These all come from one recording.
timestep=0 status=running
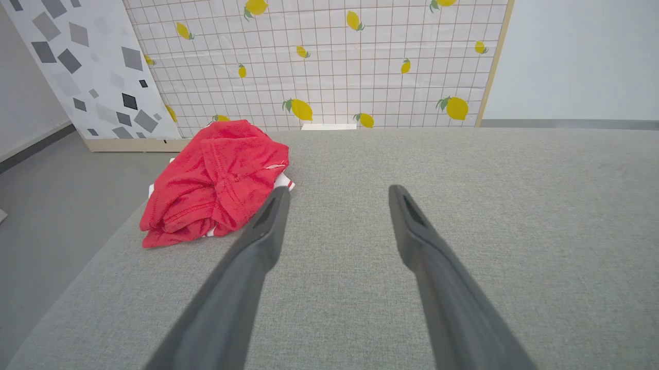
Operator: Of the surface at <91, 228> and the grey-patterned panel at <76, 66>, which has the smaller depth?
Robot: The surface at <91, 228>
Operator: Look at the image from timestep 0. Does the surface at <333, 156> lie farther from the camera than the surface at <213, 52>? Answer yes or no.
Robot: No
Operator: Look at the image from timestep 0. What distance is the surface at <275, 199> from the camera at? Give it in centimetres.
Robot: 9.7 cm
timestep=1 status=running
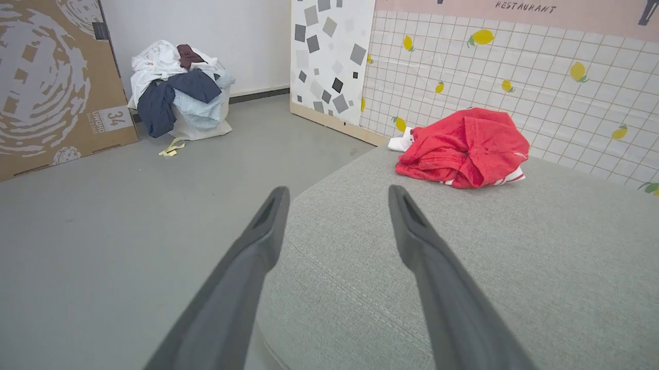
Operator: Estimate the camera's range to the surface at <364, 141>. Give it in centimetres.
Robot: 137.3 cm
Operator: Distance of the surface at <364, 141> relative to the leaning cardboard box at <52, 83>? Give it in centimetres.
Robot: 139.4 cm
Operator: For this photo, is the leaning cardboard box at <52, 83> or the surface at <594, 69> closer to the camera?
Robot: The surface at <594, 69>
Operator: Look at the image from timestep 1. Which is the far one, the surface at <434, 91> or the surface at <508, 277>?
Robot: The surface at <434, 91>
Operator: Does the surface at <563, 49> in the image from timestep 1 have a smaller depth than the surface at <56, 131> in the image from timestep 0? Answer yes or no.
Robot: Yes
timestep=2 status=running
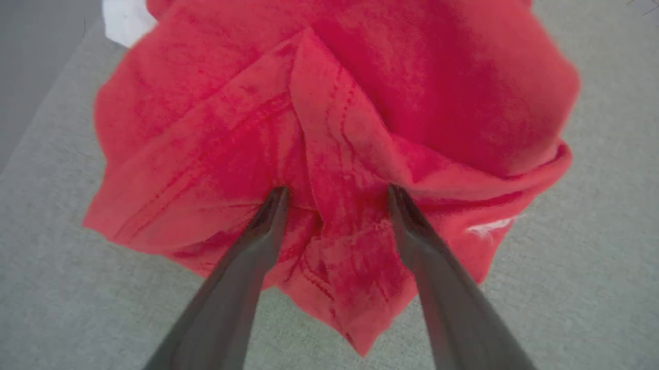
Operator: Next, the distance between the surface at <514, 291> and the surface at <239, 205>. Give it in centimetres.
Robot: 14.1 cm
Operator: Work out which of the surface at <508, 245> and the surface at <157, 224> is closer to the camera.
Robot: The surface at <157, 224>
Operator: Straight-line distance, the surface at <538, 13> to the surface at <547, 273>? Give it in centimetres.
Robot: 14.9 cm
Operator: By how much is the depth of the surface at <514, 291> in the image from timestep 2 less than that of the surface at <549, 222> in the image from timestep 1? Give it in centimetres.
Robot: 19.2 cm
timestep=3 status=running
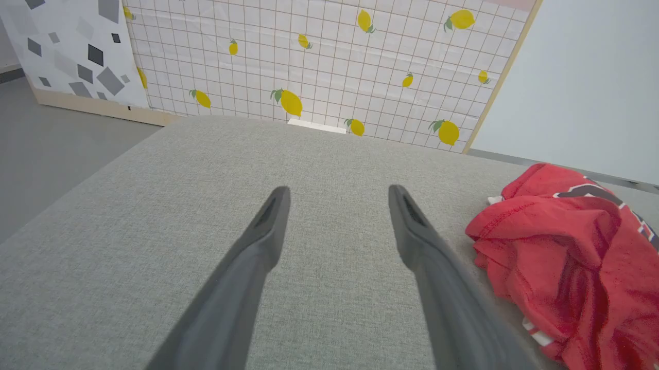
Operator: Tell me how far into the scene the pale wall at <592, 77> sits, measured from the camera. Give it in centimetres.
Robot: 91.1 cm
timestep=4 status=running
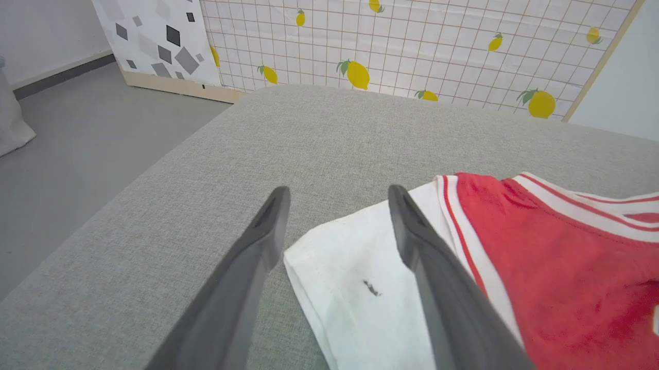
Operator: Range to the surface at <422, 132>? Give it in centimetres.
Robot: 28.9 cm
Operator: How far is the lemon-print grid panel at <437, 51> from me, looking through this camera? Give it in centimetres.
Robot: 75.0 cm
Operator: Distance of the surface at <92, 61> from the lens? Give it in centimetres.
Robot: 134.4 cm
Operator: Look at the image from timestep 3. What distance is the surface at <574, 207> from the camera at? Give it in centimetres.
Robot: 19.7 cm
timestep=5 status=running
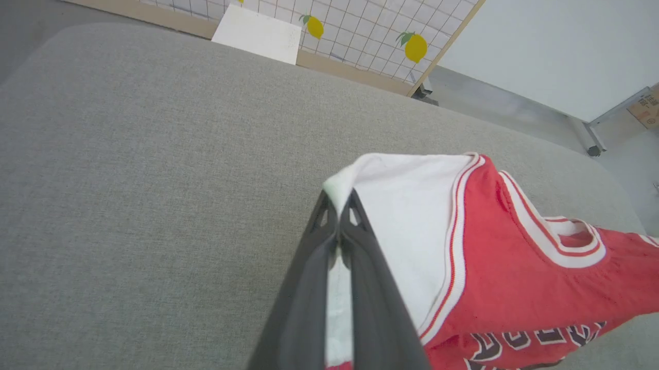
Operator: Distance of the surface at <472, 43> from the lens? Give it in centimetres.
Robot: 98.2 cm
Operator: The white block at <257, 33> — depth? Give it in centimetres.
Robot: 70.0 cm
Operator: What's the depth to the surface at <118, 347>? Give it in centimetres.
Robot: 16.6 cm
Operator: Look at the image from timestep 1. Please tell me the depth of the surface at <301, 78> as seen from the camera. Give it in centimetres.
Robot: 149.3 cm
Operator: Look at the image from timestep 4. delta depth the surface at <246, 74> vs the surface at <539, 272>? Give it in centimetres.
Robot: 82.5 cm
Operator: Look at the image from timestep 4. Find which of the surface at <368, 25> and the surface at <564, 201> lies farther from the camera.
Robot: The surface at <368, 25>
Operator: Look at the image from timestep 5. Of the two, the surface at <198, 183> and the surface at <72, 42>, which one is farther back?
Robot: The surface at <72, 42>
